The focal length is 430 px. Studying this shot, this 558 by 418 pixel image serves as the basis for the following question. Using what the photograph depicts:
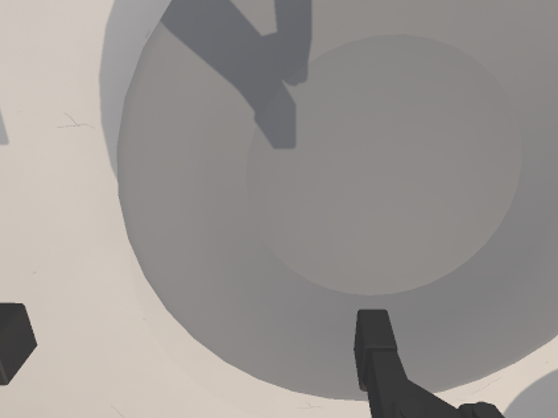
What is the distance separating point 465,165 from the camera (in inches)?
6.31

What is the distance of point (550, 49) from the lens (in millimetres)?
135

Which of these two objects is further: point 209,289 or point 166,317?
point 166,317

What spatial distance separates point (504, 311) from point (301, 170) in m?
0.104

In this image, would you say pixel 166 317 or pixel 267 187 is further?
pixel 166 317

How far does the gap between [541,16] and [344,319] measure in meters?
0.133

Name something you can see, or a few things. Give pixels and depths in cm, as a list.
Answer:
- plate (393, 158): 15.9 cm

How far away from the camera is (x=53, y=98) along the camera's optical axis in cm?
15.4

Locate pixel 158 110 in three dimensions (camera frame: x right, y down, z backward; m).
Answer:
(-0.038, -0.031, -0.136)

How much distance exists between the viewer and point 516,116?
0.499 ft

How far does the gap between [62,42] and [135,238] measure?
0.070m

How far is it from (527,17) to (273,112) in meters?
0.087

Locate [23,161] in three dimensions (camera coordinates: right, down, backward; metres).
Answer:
(-0.095, -0.018, -0.164)

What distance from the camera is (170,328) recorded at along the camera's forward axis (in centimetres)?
19.8

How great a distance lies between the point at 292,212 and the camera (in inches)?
6.65

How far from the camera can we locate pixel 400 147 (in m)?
0.157

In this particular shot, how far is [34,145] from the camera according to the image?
0.162 meters
